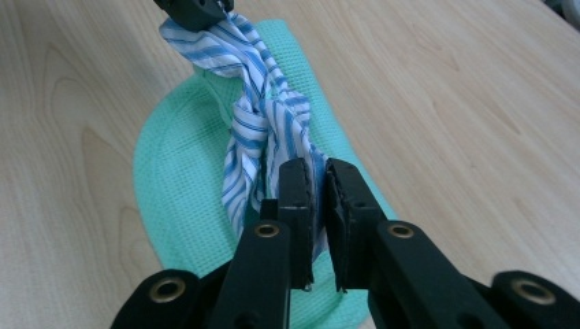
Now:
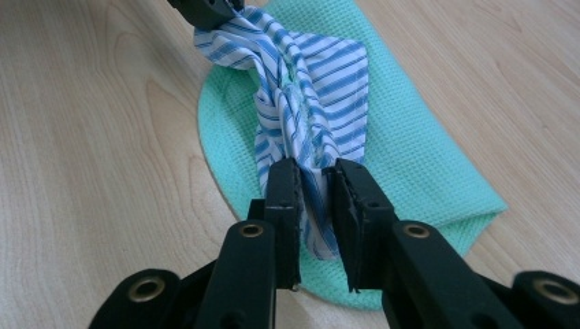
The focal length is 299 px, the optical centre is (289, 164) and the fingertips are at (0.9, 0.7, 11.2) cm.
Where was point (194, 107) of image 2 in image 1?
[130, 155]
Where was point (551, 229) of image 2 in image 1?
[470, 269]
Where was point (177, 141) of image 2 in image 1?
[109, 192]
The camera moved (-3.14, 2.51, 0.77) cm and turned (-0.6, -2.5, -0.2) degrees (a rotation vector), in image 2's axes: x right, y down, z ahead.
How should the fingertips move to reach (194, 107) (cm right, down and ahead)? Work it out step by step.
Match in image 1: (130, 155)
Lens distortion: small
Corrected for the turn = (130, 155) rotated by (0.6, 2.5, 0.2) degrees = (146, 152)
Parallax in x = 146 − 194 = -48 px
Pixels from centre = 146 − 289 = -143 px
Depth = (focal length × move right − pixels from centre × move ahead) / parallax = (299 × (-3.14) − (-143) × 0.77) / (-48) = (-938.86 − (-110.11)) / (-48) = -828.75 / (-48) = 17.3 cm
Right of the camera = (x − centre x) × depth / focal length = (194 − 289) × 17.3 / 299 = -5.5 cm
Down from the camera = (y − centre y) × depth / focal length = (107 − 164) × 17.3 / 299 = -3.3 cm
Offset = (right, down, depth) − fingertips = (-5.5, -3.3, 17.3) − (0.9, 0.7, 11.2) = (-6.4, -4.0, 6.1) cm
Is that point where the fingertips would close? no
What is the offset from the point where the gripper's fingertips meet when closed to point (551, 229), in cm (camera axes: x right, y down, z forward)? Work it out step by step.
Match in image 1: (470, 269)
Lens distortion: small
Corrected for the turn = (470, 269) rotated by (0.6, 2.5, 0.2) degrees = (487, 269)
Parallax in x = 487 − 551 = -64 px
Pixels from centre = 487 − 289 = 198 px
Depth = (focal length × move right − pixels from centre × move ahead) / parallax = (299 × (-3.14) − 198 × 0.77) / (-64) = (-938.86 − 152.46) / (-64) = -1091.32 / (-64) = 17.1 cm
Right of the camera ≈ 15.2 cm
Down from the camera ≈ 3.8 cm
Offset = (right, down, depth) − fingertips = (15.2, 3.8, 17.1) − (0.9, 0.7, 11.2) = (14.3, 3.1, 5.9) cm
Is that point where the fingertips would close? no
